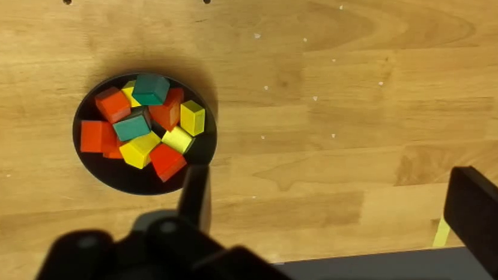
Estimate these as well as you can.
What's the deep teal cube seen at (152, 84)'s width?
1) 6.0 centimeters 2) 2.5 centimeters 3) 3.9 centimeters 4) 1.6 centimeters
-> 3
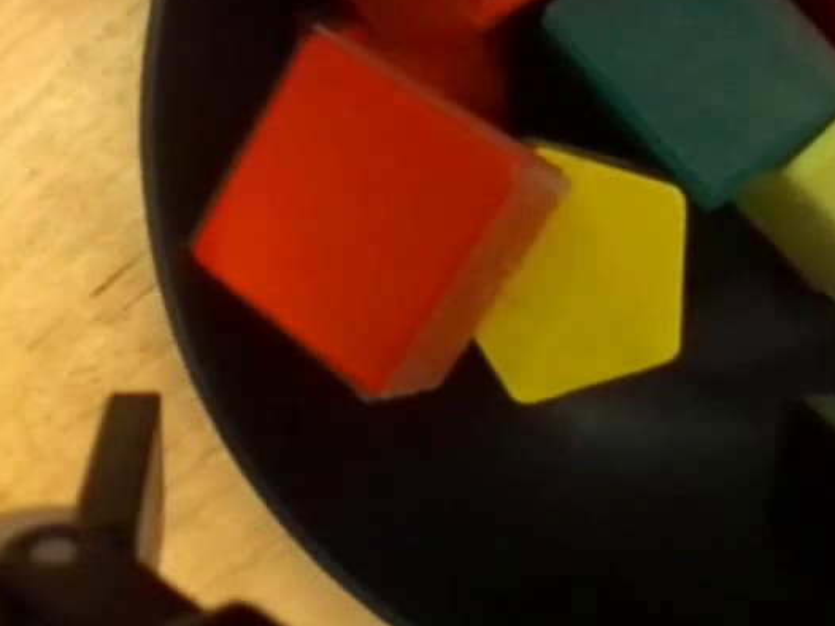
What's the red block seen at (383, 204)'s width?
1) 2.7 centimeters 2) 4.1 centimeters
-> 2
